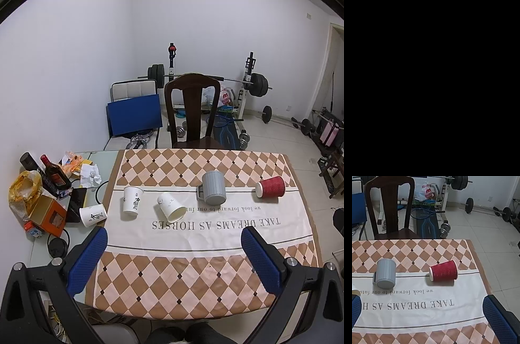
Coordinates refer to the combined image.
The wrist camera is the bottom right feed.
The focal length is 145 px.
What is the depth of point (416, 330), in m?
0.487
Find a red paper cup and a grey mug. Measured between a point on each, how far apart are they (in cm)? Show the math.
Red paper cup: at (444, 271), depth ~ 60.5 cm
Grey mug: at (385, 272), depth ~ 55.7 cm
Gap in the image plane ~ 23.6 cm
Depth gap = 60.5 - 55.7 = 4.8 cm
Straight-line distance = sqrt(gap in the image plane**2 + depth gap**2) = sqrt(23.6**2 + 4.8**2) = 24.1 cm
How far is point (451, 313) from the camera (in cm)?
54.5
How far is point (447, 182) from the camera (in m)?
2.043
